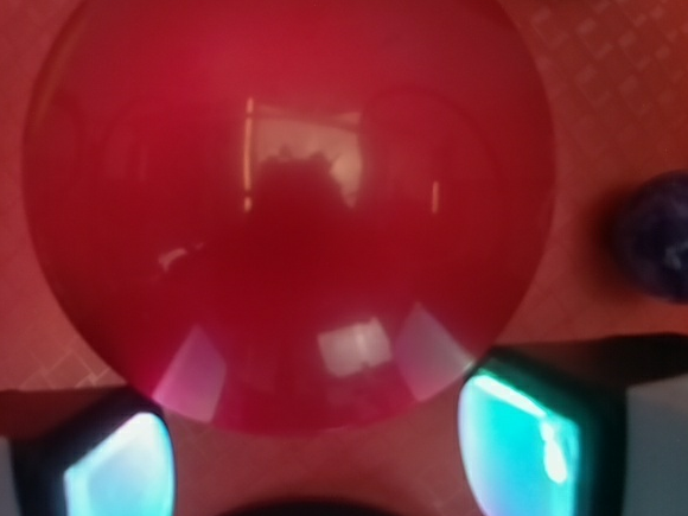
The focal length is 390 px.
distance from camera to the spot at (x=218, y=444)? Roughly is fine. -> 9 centimetres
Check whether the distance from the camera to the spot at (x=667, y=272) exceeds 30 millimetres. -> yep
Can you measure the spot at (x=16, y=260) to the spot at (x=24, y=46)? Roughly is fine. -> 5 centimetres
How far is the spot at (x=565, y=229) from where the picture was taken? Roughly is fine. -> 9 centimetres
